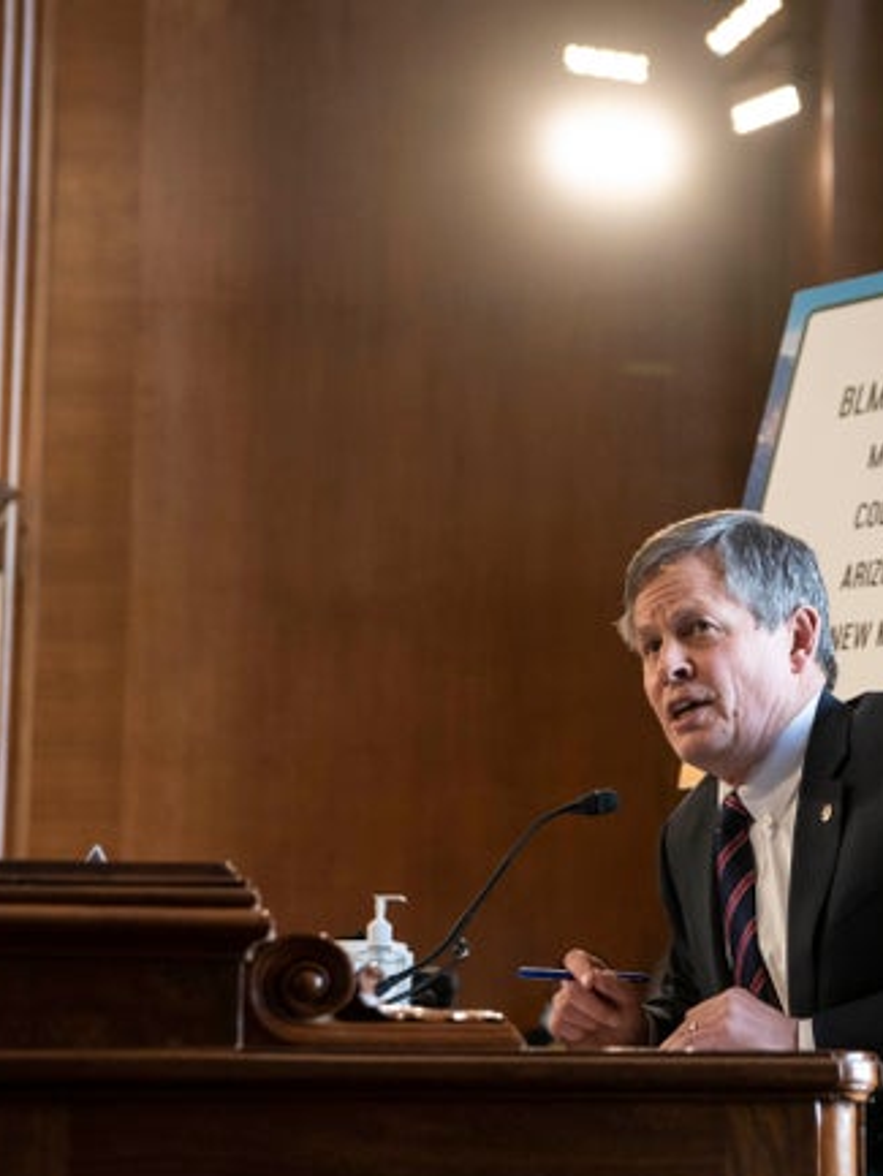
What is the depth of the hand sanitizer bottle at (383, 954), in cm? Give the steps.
Edge pixels: (395, 892), (383, 1002)
Actual size across the line of sight: about 14.8 cm
Size in the image = sqrt((395 - 383)^2 + (1002 - 892)^2) = 111 px
Focal length: about 2470 px
Depth = focal length * actual size / size in the image = 2470 * 14.8 / 111 = 329.3 cm
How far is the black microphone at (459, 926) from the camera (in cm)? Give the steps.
Edge pixels: (377, 1004), (604, 787)
Actual size across the line of sight: about 34.6 cm
Size in the image = sqrt((604 - 377)^2 + (1004 - 787)^2) = 314 px
Depth = focal length * actual size / size in the image = 2470 * 34.6 / 314 = 272.2 cm
